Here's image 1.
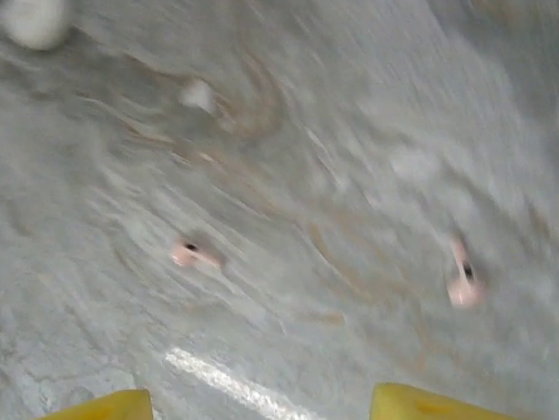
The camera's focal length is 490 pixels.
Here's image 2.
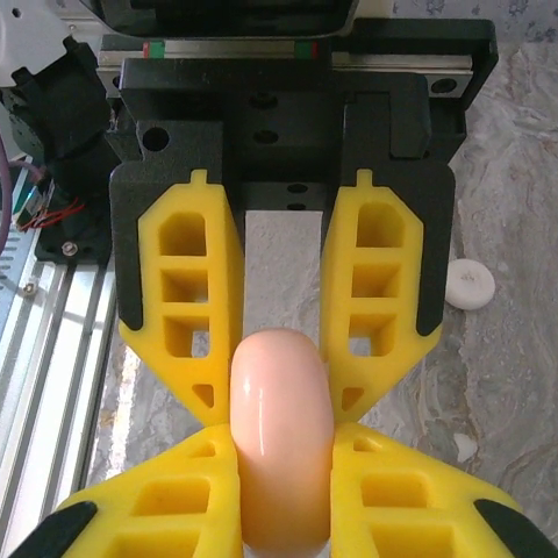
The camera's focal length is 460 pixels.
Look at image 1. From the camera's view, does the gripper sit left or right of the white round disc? Right
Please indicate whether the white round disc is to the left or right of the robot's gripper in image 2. Right
